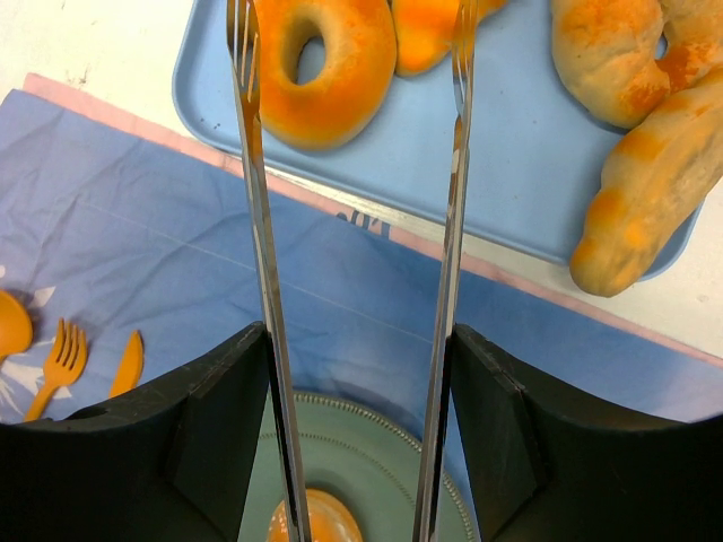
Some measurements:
Which do the jaws come closer to, the green plate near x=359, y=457 or the blue tray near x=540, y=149?
A) the blue tray B) the green plate
B

